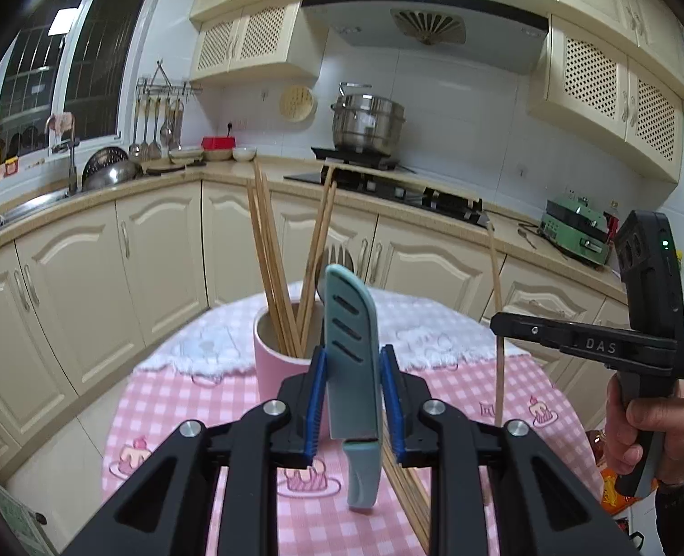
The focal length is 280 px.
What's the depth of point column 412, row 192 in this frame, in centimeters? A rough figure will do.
94cm
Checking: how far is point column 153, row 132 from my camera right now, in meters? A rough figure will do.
1.18m
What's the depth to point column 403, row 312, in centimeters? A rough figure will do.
44cm
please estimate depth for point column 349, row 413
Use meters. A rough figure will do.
0.11m
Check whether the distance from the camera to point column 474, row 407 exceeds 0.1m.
Yes
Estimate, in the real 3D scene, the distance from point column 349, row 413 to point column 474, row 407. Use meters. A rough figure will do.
0.24m
